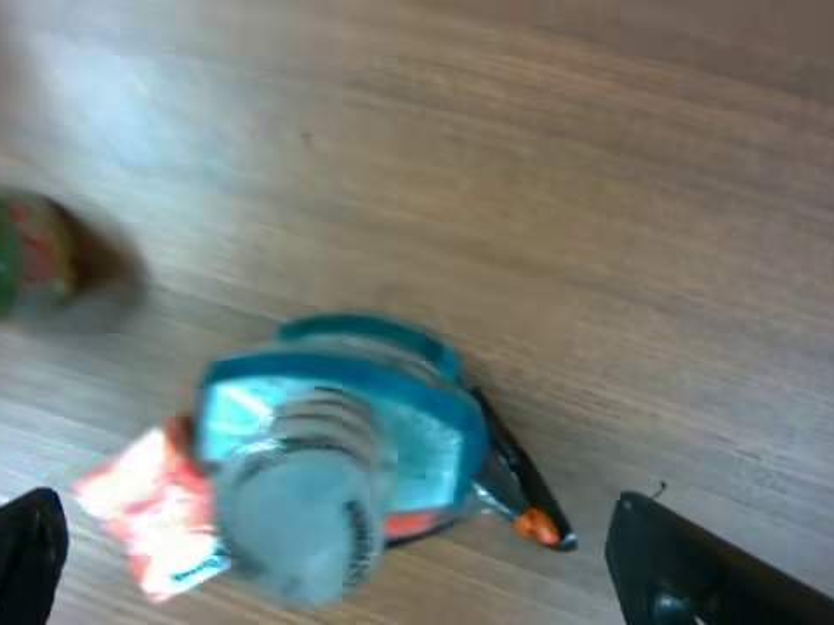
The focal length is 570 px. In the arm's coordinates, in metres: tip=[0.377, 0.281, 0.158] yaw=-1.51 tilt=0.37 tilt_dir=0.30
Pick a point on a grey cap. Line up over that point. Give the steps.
Grey cap: at (299, 504)
Spot straight below the gripper: (339, 503)
Gap right in the image ~ -0.007 m
Gap up in the image ~ 0.000 m
Image right, in the arm's axes = (cos(yaw), sin(yaw)) = (cos(-1.51), sin(-1.51)) = (0.061, -0.998)
Image up, in the arm's axes = (-sin(yaw), cos(yaw)) = (0.998, 0.061)
Move = gap right * image right + gap up * image up = -0.007 * (0.061, -0.998) + 0.000 * (0.998, 0.061) = (0.000, 0.007) m
New position = tip + move = (0.377, 0.281) + (0.000, 0.007) = (0.377, 0.288) m
Length of the move = sqrt(0.000**2 + 0.007**2) = 0.007 m
Already lined up (within 0.02 m)? 0.007 < 0.02, so yes
